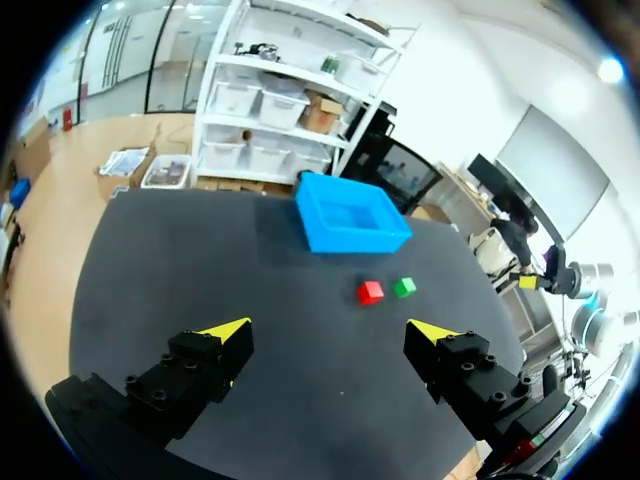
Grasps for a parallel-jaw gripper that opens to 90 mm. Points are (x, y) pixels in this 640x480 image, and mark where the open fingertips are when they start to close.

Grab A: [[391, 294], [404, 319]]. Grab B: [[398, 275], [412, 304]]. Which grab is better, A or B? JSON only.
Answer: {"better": "B", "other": "misses"}

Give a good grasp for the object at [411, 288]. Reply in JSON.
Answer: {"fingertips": [[391, 283], [412, 294]]}

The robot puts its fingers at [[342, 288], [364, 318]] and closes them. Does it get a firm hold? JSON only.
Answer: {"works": false, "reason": "misses"}

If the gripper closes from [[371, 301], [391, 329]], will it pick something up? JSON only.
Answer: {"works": false, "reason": "finger_hits_object"}

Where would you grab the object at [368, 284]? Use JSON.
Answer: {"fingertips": [[352, 287], [383, 302]]}

